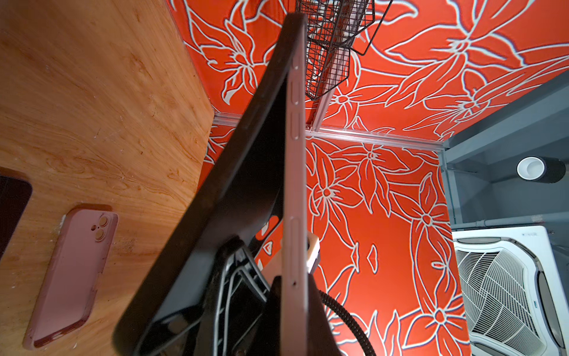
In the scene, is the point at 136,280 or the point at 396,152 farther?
the point at 396,152

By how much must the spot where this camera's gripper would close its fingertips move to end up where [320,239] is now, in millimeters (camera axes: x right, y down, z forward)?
(116, 172, 608)

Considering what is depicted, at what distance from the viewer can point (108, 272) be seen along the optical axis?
12.84 inches

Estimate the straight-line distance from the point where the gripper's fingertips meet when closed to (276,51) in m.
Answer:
0.101

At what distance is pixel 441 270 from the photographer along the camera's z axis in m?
0.698

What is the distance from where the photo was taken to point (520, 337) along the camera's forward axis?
53.98 inches

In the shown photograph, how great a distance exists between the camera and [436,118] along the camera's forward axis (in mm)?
694

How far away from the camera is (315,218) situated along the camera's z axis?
726 mm

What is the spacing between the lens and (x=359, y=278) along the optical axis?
67.2cm

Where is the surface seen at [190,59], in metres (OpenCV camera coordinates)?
(-0.255, -0.277, 0.524)

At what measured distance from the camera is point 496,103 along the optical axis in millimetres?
603

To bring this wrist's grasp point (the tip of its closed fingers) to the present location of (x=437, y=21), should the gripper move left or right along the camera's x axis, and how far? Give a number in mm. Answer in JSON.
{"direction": "right", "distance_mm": 311}

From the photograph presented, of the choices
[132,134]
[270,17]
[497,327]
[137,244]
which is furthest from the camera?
[497,327]

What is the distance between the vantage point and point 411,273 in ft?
2.256

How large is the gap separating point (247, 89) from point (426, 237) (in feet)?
2.632

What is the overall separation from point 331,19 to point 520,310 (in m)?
2.174

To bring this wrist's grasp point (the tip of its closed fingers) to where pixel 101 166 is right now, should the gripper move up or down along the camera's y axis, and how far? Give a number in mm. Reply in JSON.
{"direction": "up", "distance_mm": 58}

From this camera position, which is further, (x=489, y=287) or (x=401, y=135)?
(x=489, y=287)

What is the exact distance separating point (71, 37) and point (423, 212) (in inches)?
38.48

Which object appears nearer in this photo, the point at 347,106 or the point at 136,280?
the point at 136,280

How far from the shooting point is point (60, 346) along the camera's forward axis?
0.261m

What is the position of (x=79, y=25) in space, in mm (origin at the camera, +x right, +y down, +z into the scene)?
(-257, -169, 244)

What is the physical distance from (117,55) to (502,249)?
2402 millimetres

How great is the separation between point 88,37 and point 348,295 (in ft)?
2.661

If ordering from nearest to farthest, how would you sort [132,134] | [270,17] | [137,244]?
[132,134] → [137,244] → [270,17]

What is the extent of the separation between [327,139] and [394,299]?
57.8 cm

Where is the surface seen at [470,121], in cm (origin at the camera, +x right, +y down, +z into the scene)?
(63.5, -16.5, 69.3)
